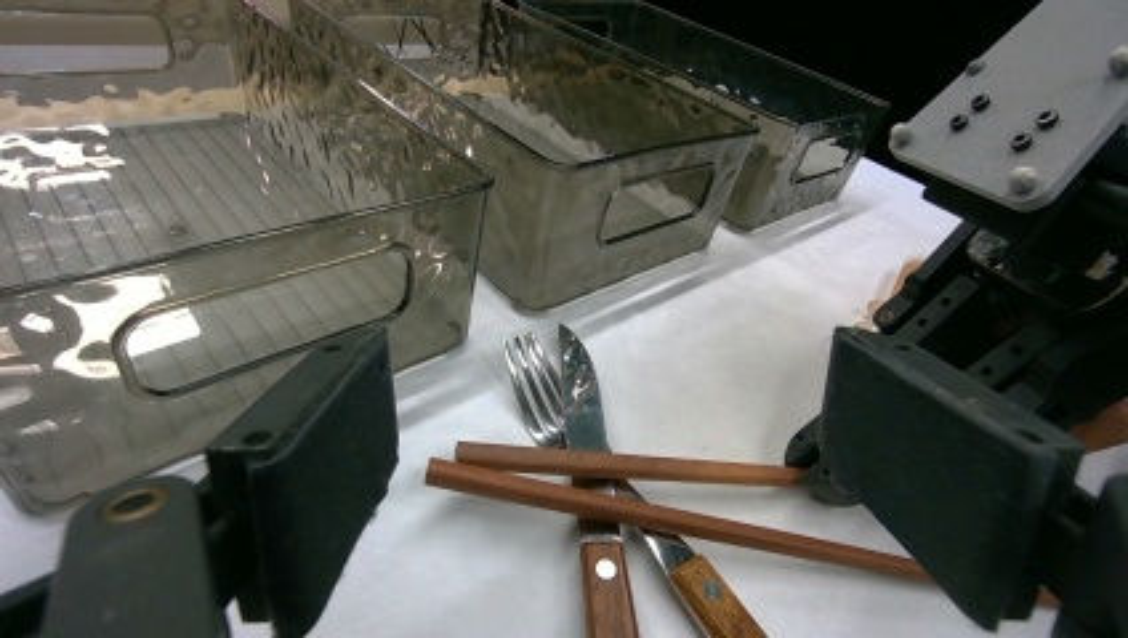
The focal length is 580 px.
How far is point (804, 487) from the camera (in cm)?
21.8
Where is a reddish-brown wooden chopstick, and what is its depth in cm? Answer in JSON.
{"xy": [586, 463], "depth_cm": 19.1}
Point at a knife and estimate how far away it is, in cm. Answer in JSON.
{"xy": [730, 612], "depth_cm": 16.4}
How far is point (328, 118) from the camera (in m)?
0.282
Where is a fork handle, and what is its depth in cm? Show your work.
Pixel: (605, 551)
Opposite edges: (583, 591), (628, 587)
Size in the image = sqrt((628 - 583)^2 + (591 - 587)^2) = 45 px
Actual size ≈ 1.3 cm
Depth = focal length * actual size / size in the image = 580 * 1.3 / 45 = 16.8 cm
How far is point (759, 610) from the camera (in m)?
0.179
